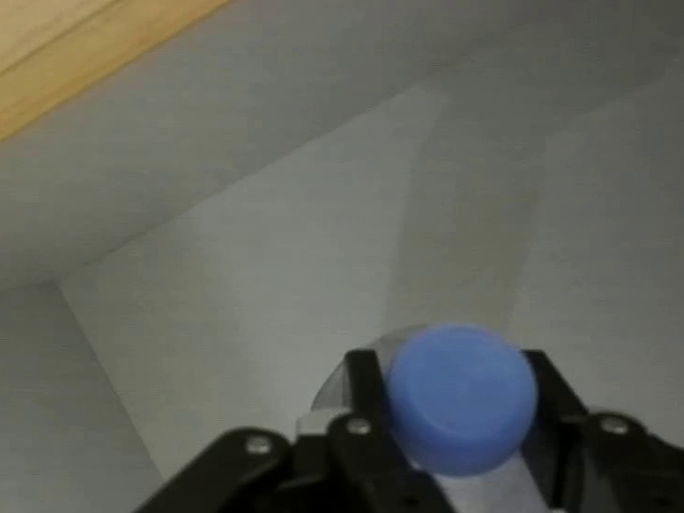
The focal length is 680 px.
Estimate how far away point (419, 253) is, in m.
0.466
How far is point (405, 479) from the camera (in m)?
0.102
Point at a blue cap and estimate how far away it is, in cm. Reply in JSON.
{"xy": [460, 373], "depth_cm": 15.0}
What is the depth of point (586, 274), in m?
0.456
